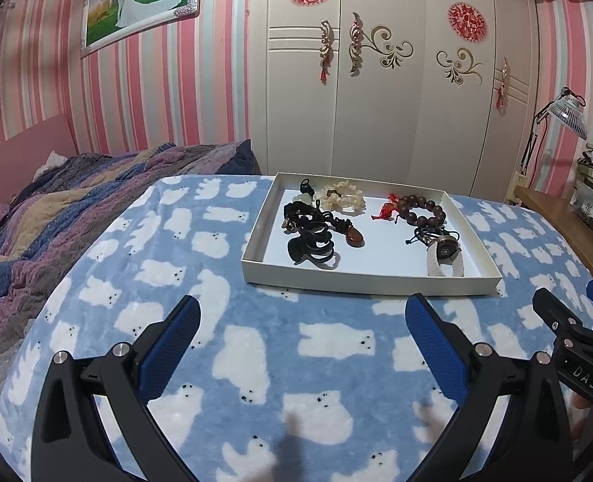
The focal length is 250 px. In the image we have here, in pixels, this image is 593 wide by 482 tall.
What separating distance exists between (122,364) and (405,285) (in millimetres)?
266

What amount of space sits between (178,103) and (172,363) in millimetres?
2016

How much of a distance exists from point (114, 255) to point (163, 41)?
1917mm

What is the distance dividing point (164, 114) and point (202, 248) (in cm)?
186.0

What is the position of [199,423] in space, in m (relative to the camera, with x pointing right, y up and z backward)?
(-0.080, -0.151, -0.155)

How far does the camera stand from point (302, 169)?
3.938 ft

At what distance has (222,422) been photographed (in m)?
0.159

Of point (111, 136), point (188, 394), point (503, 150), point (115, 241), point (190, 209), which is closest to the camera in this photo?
point (188, 394)

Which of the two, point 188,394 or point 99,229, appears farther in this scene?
point 99,229

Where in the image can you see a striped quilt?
(45, 216)

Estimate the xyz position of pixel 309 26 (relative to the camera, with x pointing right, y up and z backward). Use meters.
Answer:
(0.051, 0.908, -0.779)

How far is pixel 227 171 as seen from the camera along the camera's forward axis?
1.051 m

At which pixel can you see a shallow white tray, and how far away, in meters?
(366, 284), 0.260 meters

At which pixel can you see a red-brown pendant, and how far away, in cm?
[354, 237], 34.2 cm

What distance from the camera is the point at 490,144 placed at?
957 millimetres

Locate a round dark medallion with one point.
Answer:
[445,256]

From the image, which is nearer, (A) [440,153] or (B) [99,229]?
(B) [99,229]

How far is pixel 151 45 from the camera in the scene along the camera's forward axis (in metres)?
1.238

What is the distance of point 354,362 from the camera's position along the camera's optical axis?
0.687ft

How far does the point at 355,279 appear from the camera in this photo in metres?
0.258

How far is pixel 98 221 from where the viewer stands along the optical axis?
0.728 m

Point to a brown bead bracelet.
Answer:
[421, 210]
